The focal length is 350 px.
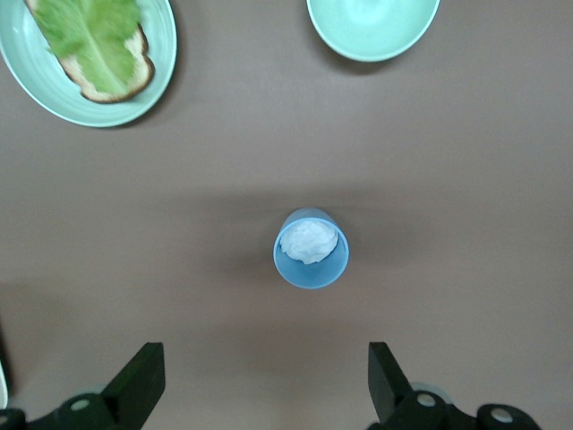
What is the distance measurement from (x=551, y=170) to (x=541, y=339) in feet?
0.830

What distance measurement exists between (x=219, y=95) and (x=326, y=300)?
31.0 centimetres

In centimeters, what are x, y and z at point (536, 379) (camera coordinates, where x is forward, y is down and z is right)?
(52.8, 24.6, 38.0)

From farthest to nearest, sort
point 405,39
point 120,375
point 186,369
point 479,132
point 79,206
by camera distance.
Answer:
point 186,369, point 79,206, point 479,132, point 405,39, point 120,375

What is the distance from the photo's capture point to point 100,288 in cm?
49.5

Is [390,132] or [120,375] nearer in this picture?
[120,375]

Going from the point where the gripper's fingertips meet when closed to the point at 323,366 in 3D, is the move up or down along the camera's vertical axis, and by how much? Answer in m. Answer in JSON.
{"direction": "down", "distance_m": 0.163}

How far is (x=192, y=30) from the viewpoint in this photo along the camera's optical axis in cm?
40.5

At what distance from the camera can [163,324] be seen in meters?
0.510

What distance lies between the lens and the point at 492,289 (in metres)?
0.489

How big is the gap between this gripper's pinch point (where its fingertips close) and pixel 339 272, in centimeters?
22.5

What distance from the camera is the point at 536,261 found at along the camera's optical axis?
47.7 centimetres

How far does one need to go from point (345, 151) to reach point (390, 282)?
19.5 centimetres

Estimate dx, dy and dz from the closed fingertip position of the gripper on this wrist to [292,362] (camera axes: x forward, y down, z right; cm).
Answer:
(36.0, 15.5, 1.5)

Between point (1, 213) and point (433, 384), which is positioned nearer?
point (1, 213)

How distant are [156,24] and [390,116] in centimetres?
29.7

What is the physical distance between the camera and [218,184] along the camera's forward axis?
45.3 cm

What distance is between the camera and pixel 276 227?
18.46 inches

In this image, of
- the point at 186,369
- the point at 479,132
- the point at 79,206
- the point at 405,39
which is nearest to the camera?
the point at 405,39

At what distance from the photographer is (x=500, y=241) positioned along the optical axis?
470 millimetres

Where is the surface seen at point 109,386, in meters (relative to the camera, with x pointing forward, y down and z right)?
(0.115, 0.056, -0.060)

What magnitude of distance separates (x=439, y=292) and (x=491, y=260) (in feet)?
0.275

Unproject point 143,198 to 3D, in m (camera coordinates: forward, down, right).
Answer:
(0.459, -0.027, -0.193)

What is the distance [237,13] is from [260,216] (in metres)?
0.244

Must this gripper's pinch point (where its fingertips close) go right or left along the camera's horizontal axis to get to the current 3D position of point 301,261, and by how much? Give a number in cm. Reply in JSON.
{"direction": "right", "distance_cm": 2.5}

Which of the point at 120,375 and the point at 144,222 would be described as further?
the point at 144,222

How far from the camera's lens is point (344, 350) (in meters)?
0.518
